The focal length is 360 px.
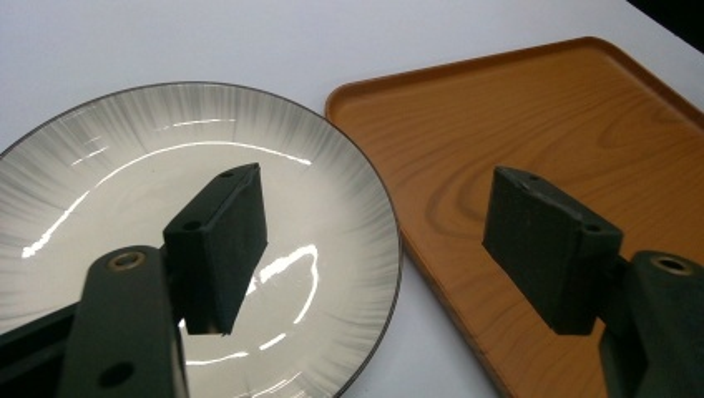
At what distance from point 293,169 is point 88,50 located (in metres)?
0.167

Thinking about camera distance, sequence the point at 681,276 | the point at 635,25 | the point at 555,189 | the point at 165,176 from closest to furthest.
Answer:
1. the point at 681,276
2. the point at 555,189
3. the point at 165,176
4. the point at 635,25

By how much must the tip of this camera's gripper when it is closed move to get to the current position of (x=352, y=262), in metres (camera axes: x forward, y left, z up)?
(0.080, 0.004, -0.038)

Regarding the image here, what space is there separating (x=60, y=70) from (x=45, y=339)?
23.6 centimetres

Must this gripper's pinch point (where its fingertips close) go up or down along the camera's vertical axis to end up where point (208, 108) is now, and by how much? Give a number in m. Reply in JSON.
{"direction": "up", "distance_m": 0.048}

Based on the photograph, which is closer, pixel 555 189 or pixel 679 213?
pixel 555 189

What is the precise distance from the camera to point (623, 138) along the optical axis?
0.325 metres

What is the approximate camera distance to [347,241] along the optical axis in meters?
0.194

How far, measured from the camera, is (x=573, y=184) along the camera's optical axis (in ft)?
0.901

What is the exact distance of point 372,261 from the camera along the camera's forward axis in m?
0.183

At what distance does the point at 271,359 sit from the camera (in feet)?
0.520

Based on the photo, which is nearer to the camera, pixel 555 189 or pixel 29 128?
pixel 555 189

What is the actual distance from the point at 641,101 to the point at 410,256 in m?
0.341

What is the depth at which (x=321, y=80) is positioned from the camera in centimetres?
27.4

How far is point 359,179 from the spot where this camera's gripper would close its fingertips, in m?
0.095

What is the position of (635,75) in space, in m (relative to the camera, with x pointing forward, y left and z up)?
(0.394, -0.312, 0.137)

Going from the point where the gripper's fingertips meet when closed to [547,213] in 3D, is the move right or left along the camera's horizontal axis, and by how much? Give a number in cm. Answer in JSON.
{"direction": "right", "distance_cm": 4.1}

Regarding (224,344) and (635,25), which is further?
(635,25)

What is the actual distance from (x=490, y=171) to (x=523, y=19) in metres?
0.264

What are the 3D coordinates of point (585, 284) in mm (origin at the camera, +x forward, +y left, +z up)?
(77, -50, -18)

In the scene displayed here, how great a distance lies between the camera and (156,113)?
199mm

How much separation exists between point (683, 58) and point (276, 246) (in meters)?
0.582

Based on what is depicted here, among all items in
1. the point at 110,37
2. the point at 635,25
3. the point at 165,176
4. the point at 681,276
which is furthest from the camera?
the point at 635,25

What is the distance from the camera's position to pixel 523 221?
0.093 metres

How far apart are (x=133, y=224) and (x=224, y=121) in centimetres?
7.6

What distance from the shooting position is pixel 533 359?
0.628ft

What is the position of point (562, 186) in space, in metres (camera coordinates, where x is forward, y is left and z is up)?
(0.271, -0.159, 0.010)
